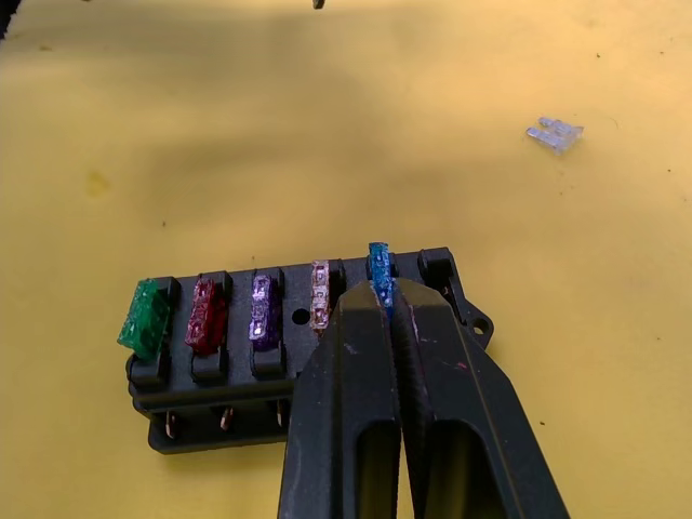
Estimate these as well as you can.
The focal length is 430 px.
**Question:** What is the distance between the camera and the blue fuse at (378,262)?
1. 1 centimeter
2. 5 centimeters
3. 3 centimeters
4. 11 centimeters
**Answer:** 4

**Question:** What's the depth to point (349,383)?
1. 6 centimeters
2. 24 centimeters
3. 10 centimeters
4. 15 centimeters
**Answer:** 1

**Question:** Find the depth of point (413,332).
1. 7 centimeters
2. 4 centimeters
**Answer:** 1

**Question:** Pick the nearer of point (501,85) and point (394,204).
1. point (501,85)
2. point (394,204)
**Answer:** 2

**Question:** Point (203,347) — depth?
1. 6 centimeters
2. 18 centimeters
3. 11 centimeters
**Answer:** 3

**Question:** For this image, is point (435,268) less than 20 centimeters away from the camera?
1. No
2. Yes
**Answer:** 2

**Question:** If you measured straight from point (203,347) to the blue fuse at (378,262) with a ruler, what would you get?
**Answer:** 5 centimeters

